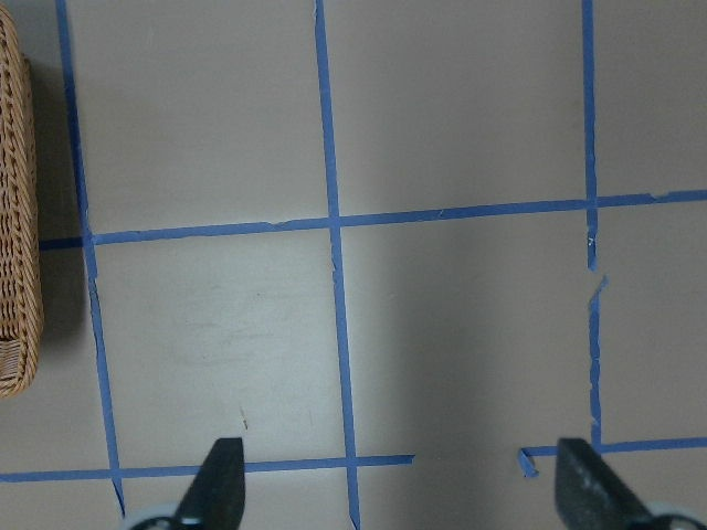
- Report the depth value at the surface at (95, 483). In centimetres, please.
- 52.0 centimetres.
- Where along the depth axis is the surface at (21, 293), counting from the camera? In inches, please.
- 17.3 inches.
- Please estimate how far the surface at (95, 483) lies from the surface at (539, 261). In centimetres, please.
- 49.4 centimetres.
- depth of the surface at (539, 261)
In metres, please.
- 0.482 metres.
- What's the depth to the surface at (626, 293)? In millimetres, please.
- 483 millimetres.
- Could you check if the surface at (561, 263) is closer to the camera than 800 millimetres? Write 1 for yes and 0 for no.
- 1
